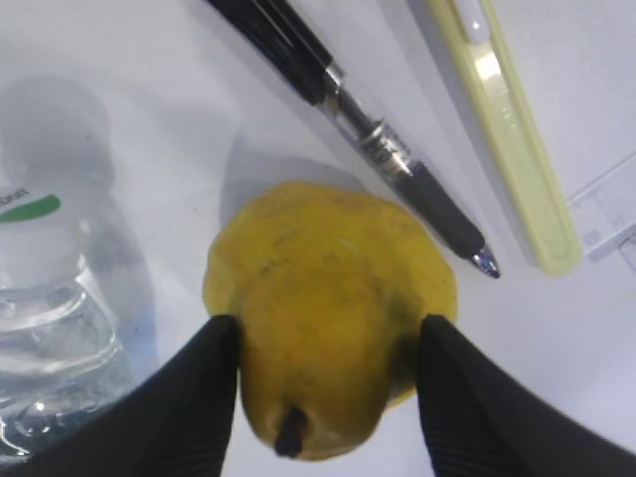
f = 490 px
d(the yellow pear at column 328, row 288, the yellow-green knife at column 507, row 139) (millimetres): 81
nearer of the surface at column 265, row 433 and the yellow-green knife at column 507, row 139: surface at column 265, row 433
distance camera to the surface at column 426, row 374 (millimetres): 110
distance camera to the surface at column 212, row 402 (millimetres): 95
depth reading for the yellow pear at column 328, row 288 (millimetres): 110
depth to the surface at column 608, row 238 (millimetres): 178
more distant of the surface at column 243, row 397 / the surface at column 559, row 385: surface at column 559, row 385
